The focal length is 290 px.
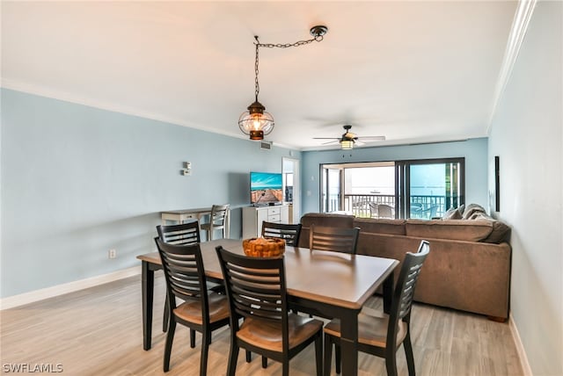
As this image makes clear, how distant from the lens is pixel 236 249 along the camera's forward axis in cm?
256

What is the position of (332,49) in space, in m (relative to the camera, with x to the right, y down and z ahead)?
(0.43, -1.15, 2.44)

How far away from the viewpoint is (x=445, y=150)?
6.78 meters

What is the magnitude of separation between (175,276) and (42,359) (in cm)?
134

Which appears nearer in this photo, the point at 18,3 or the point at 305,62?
the point at 18,3

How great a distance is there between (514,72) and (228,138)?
4.70 m

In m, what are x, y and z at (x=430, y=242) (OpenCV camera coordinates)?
(1.57, 0.58, 3.08)

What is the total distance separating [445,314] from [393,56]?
8.35ft

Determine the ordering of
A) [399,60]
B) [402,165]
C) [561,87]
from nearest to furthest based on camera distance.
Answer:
[561,87] → [399,60] → [402,165]

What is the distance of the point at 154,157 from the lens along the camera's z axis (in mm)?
4602

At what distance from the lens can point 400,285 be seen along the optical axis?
151 centimetres

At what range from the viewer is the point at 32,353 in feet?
7.57

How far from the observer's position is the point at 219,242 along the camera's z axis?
286cm

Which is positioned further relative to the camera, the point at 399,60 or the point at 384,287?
the point at 399,60

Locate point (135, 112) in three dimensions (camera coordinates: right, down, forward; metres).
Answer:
(-2.13, -1.10, 4.30)

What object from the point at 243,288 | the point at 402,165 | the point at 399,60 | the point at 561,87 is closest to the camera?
the point at 561,87

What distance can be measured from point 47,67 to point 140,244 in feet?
8.39

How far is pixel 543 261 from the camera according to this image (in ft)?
5.11

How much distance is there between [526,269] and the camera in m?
2.02

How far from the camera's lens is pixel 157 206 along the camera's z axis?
4652 mm

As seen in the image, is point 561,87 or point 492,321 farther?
point 492,321

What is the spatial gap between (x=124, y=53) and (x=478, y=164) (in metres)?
6.89

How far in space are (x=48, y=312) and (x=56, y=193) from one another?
1.34 m
